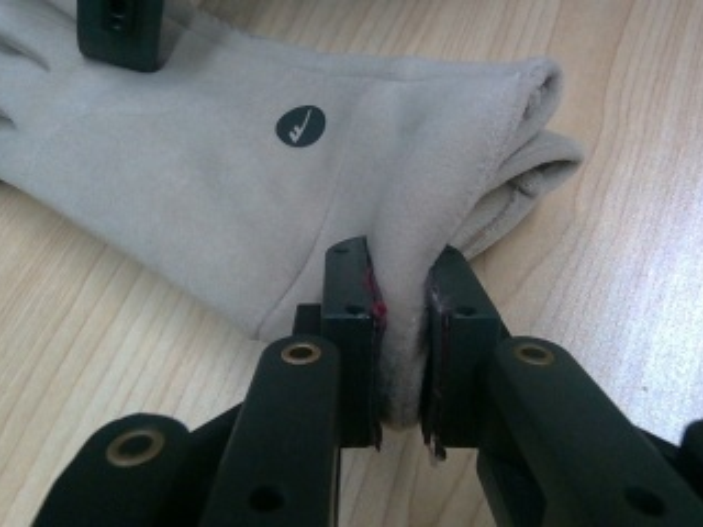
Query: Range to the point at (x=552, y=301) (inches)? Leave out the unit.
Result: 4.8
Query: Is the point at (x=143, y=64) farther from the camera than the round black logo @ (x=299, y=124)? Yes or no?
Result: yes
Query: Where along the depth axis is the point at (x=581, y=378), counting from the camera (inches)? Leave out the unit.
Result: 2.6
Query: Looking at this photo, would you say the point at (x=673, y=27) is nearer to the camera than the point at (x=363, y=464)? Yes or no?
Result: no
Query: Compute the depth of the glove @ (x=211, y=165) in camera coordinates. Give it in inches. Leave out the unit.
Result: 5.5
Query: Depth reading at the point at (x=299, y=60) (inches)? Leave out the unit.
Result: 6.0
